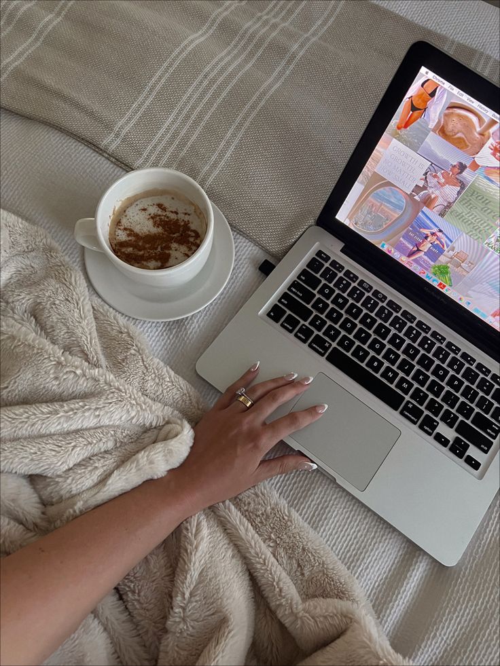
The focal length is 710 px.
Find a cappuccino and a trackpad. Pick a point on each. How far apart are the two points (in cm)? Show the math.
Cappuccino: at (156, 229), depth ≈ 70.7 cm
Trackpad: at (345, 432), depth ≈ 70.9 cm
Difference in the image plane ≈ 27.7 cm
Depth difference = 70.9 - 70.7 = 0.2 cm
Distance = √(difference in the image plane² + depth difference²) = √(27.7² + 0.2²) = 27.7 cm
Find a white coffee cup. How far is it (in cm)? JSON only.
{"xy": [133, 187], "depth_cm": 69.3}
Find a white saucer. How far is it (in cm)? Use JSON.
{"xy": [166, 297], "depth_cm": 72.5}
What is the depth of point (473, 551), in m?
0.700
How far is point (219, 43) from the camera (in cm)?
81.9
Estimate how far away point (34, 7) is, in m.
0.815
